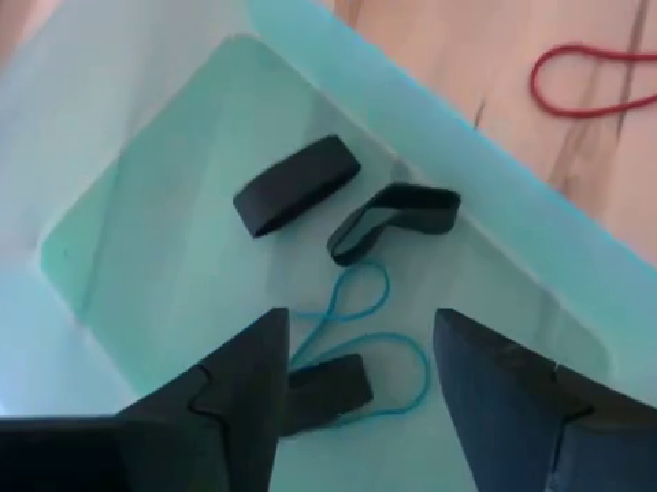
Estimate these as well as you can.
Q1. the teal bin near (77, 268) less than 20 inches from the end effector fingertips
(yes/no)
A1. yes

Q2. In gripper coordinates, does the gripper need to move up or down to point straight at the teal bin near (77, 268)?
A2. down

